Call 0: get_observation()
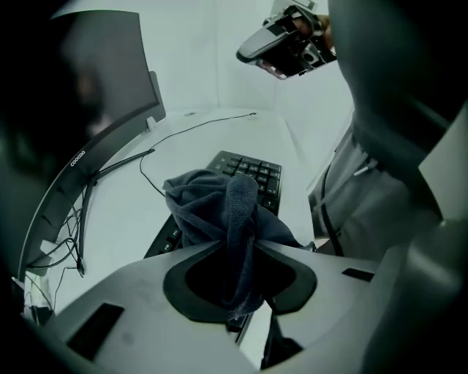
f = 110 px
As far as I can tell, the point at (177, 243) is 4 inches from the camera.
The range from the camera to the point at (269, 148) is 11 inches.
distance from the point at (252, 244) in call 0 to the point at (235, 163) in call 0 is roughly 6 inches
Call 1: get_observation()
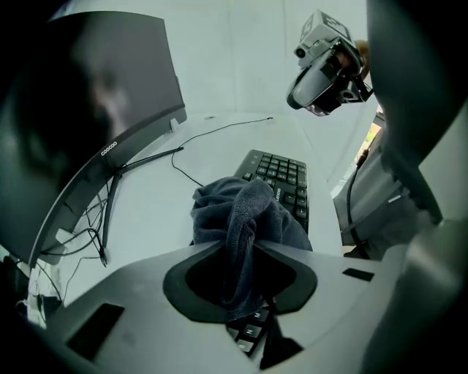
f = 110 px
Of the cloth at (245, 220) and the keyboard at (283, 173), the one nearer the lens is the cloth.
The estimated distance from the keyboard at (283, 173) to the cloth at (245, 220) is 5 inches.
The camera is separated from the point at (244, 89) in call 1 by 20 inches.
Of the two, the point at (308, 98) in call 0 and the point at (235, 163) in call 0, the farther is the point at (308, 98) in call 0.
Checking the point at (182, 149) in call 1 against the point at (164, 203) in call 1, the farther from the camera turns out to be the point at (182, 149) in call 1.
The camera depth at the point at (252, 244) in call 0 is 4 inches.
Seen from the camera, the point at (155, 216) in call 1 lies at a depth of 7 inches.
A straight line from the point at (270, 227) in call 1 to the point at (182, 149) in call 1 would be 13 inches long.
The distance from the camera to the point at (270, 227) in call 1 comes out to 4 inches.
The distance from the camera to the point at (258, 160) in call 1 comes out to 9 inches.
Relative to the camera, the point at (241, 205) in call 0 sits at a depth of 4 inches.
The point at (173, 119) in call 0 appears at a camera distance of 18 inches.
